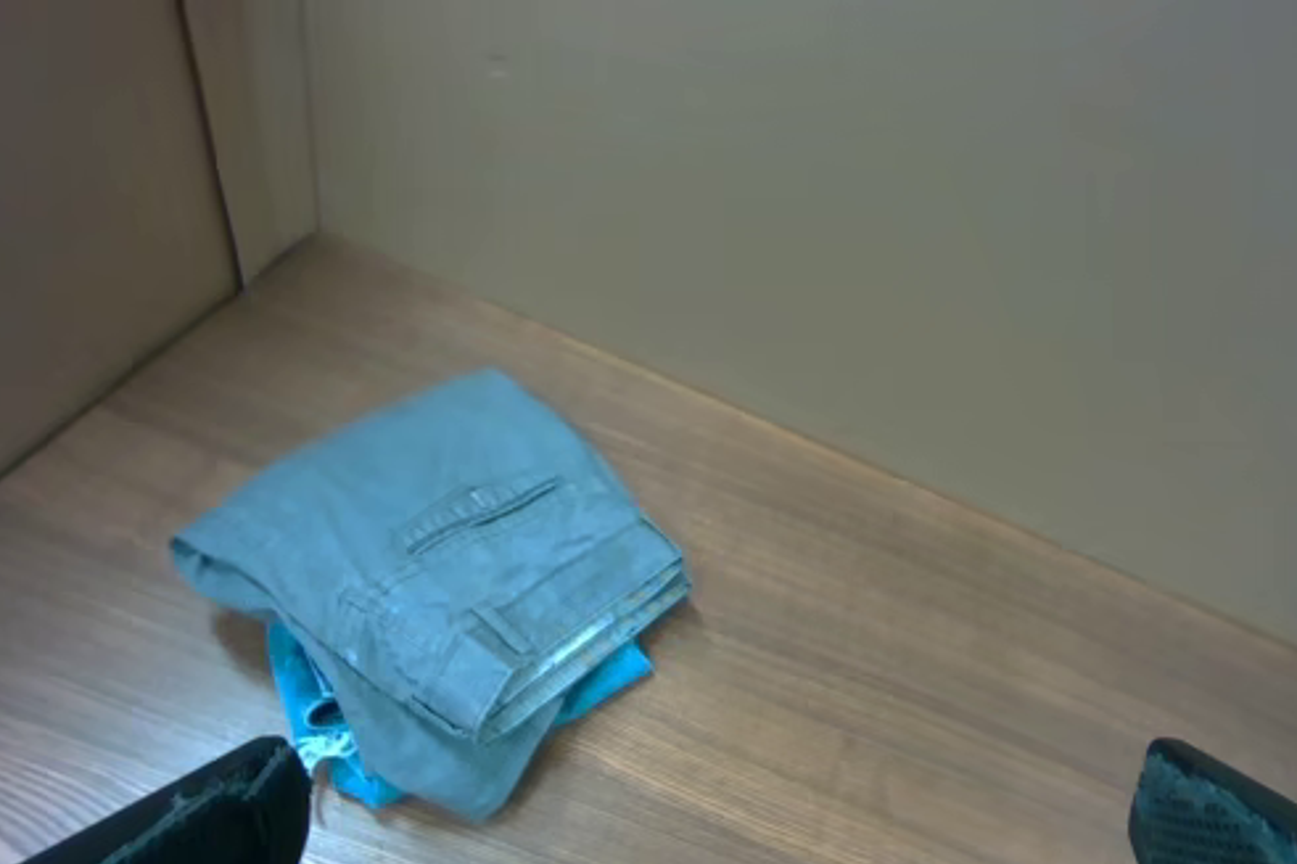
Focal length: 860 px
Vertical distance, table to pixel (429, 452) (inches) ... 3.5
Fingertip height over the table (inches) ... 18.9
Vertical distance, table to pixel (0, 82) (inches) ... 9.6
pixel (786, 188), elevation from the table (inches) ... 9.2
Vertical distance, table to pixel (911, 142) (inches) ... 12.0
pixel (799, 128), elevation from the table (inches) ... 11.1
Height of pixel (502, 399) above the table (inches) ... 3.0
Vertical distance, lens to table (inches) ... 22.5
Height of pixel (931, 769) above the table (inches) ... 0.0
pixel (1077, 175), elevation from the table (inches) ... 12.9
